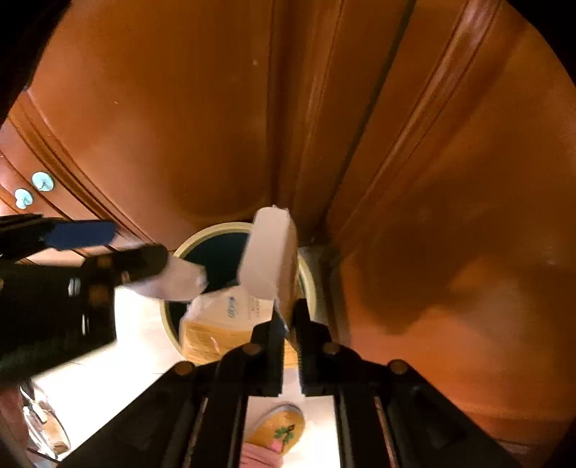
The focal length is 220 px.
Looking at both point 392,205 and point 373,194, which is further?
point 373,194

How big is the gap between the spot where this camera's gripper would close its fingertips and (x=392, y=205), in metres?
0.12

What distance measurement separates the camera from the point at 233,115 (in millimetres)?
169

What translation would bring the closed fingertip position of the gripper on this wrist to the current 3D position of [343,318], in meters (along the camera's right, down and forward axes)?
(0.084, 0.076, 0.198)

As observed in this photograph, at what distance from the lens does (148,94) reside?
0.12m

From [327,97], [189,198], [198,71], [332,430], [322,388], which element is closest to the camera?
[322,388]

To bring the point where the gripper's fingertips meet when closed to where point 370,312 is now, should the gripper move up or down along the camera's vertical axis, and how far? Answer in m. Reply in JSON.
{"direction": "down", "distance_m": 0.041}

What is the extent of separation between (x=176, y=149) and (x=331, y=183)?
0.680 ft

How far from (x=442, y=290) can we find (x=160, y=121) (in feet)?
0.86

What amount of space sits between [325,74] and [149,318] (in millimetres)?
627

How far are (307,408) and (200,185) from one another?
20.11 inches

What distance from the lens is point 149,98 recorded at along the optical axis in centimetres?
12.3

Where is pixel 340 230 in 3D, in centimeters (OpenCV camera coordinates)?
(7.1, -2.3, 30.8)

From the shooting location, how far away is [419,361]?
0.14m

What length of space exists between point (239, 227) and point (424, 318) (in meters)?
0.28

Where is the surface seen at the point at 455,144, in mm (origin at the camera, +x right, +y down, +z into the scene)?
(97, -60, 92)

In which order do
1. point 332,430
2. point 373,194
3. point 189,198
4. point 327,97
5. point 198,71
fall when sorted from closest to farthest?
point 198,71 < point 327,97 < point 373,194 < point 189,198 < point 332,430

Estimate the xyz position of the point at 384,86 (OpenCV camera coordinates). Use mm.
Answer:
(78, -131, 134)

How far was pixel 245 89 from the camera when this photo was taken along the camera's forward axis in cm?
14.4

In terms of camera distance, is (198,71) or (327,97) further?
(327,97)

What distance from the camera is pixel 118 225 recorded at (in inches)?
10.87

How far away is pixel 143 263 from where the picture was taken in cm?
10.0

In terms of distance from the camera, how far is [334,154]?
0.790 ft

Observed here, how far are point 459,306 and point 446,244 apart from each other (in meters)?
0.04

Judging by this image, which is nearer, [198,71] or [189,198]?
[198,71]

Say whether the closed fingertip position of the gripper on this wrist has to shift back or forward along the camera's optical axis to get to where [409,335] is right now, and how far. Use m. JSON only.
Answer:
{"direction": "forward", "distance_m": 0.033}

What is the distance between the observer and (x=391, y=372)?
0.06 meters
